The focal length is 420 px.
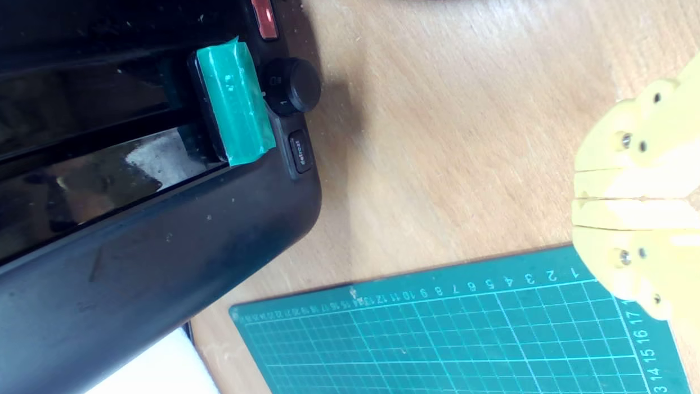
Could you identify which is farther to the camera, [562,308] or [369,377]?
[369,377]

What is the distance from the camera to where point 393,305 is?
369mm

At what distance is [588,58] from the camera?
232mm

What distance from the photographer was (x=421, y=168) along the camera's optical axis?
310 millimetres

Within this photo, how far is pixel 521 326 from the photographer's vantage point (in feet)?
1.010

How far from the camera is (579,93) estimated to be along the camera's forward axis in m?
0.239

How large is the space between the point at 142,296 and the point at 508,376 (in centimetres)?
27.8

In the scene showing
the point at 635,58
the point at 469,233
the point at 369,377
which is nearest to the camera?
the point at 635,58

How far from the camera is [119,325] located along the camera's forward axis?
0.638 ft

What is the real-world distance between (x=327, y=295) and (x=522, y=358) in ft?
0.599

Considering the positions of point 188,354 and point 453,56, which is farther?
point 188,354

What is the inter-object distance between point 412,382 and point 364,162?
0.216 m

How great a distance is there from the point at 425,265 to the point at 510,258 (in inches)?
2.68

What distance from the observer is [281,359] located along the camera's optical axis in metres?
0.501

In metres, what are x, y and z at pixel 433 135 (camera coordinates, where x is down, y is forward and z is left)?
(-0.043, 0.295, -0.059)

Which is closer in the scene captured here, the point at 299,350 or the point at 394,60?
the point at 394,60

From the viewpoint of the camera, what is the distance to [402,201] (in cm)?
32.9

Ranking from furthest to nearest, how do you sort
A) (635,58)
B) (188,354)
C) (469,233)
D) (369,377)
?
(188,354) > (369,377) > (469,233) > (635,58)

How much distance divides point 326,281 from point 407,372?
0.377ft

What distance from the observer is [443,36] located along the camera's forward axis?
10.61 inches

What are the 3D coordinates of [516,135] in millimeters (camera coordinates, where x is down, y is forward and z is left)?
(-38, 266, -105)

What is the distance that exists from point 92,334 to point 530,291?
10.55 inches

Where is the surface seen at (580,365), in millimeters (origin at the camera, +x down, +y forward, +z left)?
(120, 295, -164)
